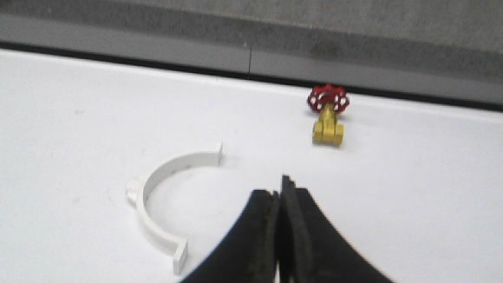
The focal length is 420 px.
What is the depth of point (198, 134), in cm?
49.2
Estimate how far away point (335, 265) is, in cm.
7.9
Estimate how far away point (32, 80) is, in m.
0.542
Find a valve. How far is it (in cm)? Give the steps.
Pixel: (328, 99)
Endpoints: (322, 142), (330, 84)
Apparent size = √((330 − 322)² + (142 − 84)²) = 59 px
Real size ≈ 7.3 cm
Depth = focal length × real size ÷ apparent size = 420 × 7.3 ÷ 59 = 52.0 cm
